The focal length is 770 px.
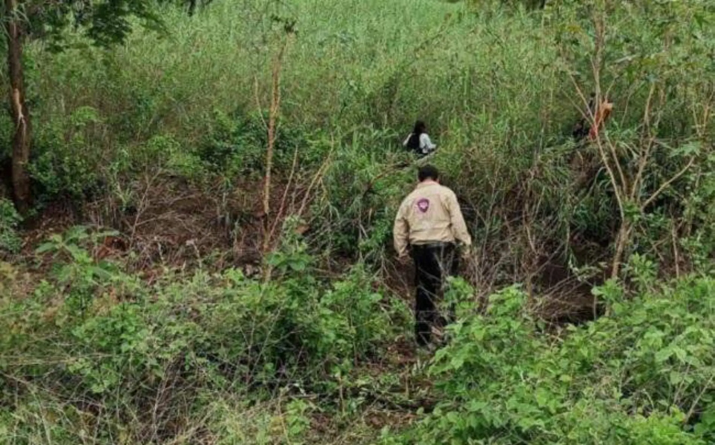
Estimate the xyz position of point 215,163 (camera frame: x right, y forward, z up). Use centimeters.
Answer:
(-142, 776, 60)

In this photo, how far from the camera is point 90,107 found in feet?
25.9

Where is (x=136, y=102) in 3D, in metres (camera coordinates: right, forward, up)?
(-2.30, 8.02, 1.25)

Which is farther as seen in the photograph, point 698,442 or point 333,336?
point 333,336

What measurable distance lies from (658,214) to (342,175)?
2781 millimetres

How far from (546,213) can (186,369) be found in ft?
12.9

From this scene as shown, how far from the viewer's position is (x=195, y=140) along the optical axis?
7918mm

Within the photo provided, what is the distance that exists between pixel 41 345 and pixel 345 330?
1853 mm

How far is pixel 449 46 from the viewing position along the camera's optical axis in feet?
31.3

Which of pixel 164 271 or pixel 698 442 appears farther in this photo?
pixel 164 271

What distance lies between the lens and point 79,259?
4.55 metres

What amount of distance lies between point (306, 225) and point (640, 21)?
3.41 m

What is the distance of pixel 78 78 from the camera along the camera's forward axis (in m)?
8.19

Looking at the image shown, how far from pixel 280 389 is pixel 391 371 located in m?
1.02

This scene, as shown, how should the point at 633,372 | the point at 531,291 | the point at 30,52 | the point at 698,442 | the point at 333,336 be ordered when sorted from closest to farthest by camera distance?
the point at 698,442, the point at 633,372, the point at 333,336, the point at 531,291, the point at 30,52

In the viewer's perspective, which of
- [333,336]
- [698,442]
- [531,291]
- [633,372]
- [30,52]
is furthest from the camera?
[30,52]

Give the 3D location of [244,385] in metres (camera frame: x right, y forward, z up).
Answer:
(-0.66, 4.53, -0.95)

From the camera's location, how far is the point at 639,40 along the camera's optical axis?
6.62 metres

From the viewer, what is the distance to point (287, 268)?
5027 millimetres

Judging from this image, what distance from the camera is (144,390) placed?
4.27 m

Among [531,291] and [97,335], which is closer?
[97,335]

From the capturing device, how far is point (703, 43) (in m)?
6.38

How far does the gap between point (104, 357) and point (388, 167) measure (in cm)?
371
